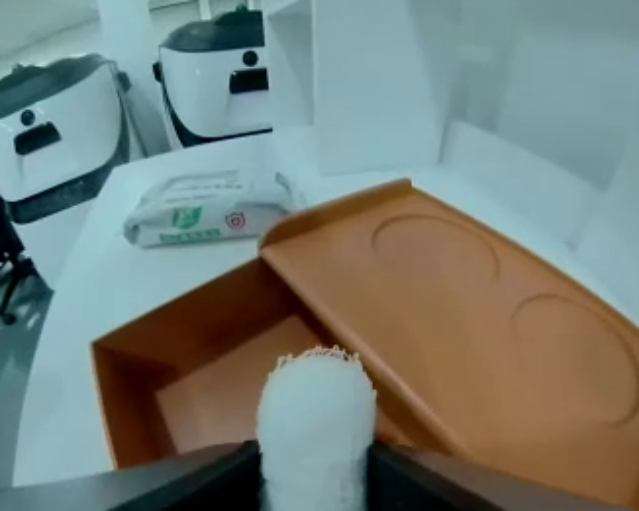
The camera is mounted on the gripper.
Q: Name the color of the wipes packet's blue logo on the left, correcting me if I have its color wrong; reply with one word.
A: Green
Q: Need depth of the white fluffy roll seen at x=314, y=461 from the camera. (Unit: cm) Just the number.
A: 8.0
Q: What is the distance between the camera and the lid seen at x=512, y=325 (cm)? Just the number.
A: 13.4
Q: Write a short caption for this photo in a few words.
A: Gripper holding a white roll over a box
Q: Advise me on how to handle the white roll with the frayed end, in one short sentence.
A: Grip it gently around its sides so the soft material isn't crushed or frayed further.
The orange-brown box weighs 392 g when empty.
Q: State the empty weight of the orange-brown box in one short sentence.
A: The orange-brown box weighs 392 g when empty.
